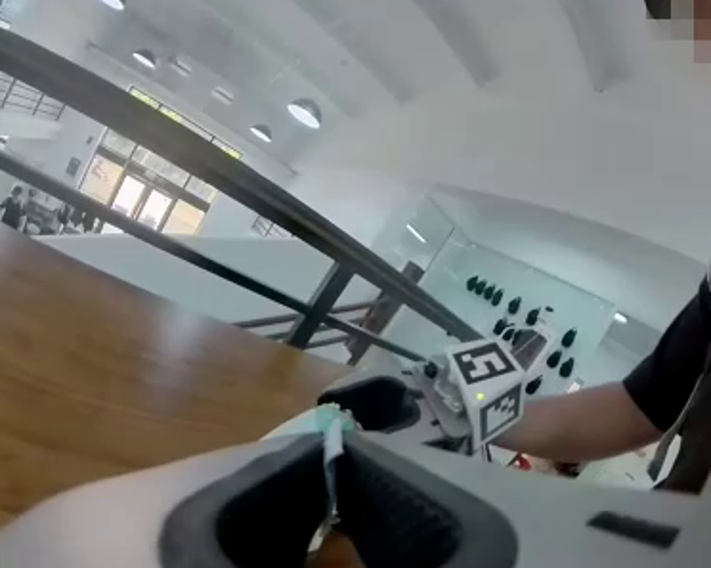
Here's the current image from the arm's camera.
Find the real distance, not the image one, between pixel (264, 155) and pixel (335, 234). Use a full sentence.
Between pixel (264, 155) and pixel (335, 234), the distance is 6.77 m.

Let me check the distance from pixel (293, 65) to pixel (287, 37). Use a full sentence.
Pixel (293, 65) and pixel (287, 37) sit about 0.61 m from each other.

Which object lies further away from the lens, pixel (335, 234) or pixel (264, 155)? Use a full sentence.
Ranking pixel (335, 234) and pixel (264, 155) by depth, the farther comes out as pixel (264, 155).

Pixel (367, 305) or pixel (266, 117), which one's closer? Use a full sentence.
Of pixel (266, 117) and pixel (367, 305), the camera is closer to pixel (367, 305).

From where this photo was taken, how far away is pixel (293, 65)? Use a full sentence.
Pixel (293, 65) appears at a camera distance of 4.38 m.

